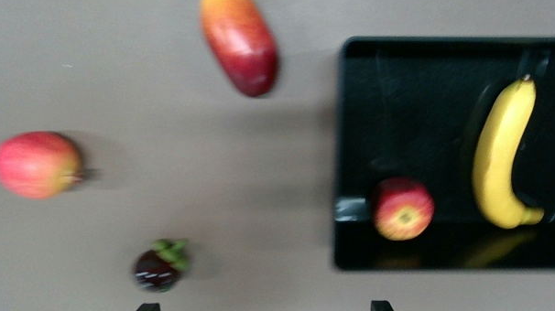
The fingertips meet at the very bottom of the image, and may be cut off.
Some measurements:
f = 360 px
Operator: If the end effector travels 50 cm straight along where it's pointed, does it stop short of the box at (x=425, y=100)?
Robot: no
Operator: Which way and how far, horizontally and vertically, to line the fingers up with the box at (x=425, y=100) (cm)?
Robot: right by 16.9 cm and up by 12.9 cm
